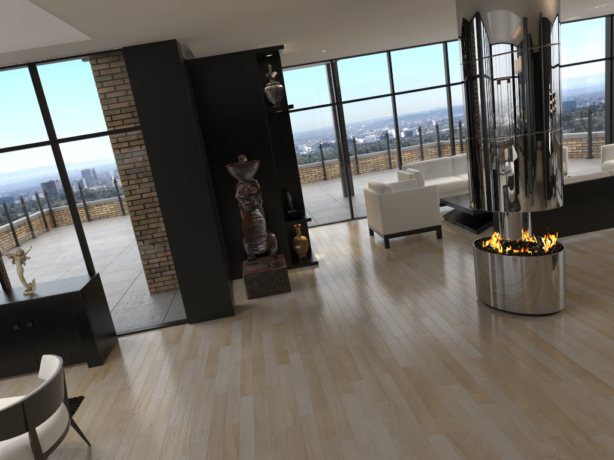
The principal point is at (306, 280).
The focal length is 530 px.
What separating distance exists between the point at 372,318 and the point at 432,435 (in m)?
1.94

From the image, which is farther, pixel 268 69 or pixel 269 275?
pixel 268 69

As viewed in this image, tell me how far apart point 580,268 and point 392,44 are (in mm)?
4742

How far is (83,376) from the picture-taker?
4716 millimetres

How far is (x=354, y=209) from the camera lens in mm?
9595

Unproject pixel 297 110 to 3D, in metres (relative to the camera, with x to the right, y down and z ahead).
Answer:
(-0.17, -2.89, 8.97)

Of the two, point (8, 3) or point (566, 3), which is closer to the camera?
point (8, 3)

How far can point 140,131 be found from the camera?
5.11 meters

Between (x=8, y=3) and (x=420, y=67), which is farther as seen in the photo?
(x=420, y=67)

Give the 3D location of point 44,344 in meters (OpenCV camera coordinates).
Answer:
(-2.42, 0.59, 4.86)

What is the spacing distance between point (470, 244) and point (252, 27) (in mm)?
3746

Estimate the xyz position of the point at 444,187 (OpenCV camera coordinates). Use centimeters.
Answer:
(225, -152, 866)

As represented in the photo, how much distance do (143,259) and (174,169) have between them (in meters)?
0.99

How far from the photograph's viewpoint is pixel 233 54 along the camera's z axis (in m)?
6.25

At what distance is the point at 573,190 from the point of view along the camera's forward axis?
225 inches

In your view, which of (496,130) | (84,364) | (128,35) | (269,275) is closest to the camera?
(496,130)

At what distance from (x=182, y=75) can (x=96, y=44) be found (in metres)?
0.77

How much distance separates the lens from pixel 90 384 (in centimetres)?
453

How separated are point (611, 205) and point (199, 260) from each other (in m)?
4.50

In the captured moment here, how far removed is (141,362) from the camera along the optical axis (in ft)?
15.8

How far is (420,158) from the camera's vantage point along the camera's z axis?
9.47m

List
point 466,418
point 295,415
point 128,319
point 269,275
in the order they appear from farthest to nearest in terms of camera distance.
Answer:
point 269,275
point 128,319
point 295,415
point 466,418

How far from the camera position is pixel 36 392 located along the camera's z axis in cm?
291
